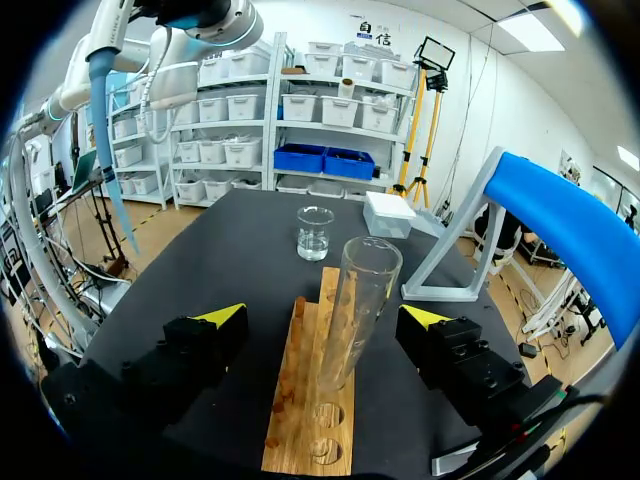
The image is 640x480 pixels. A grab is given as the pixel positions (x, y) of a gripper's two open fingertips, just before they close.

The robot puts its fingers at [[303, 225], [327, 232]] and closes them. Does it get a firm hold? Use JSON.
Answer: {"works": false, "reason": "too_narrow"}

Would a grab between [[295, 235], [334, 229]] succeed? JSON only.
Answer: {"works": true}

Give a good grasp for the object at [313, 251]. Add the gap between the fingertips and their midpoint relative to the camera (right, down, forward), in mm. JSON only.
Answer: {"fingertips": [[291, 227], [337, 231]], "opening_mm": 85, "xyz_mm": [-18, -8, 385]}

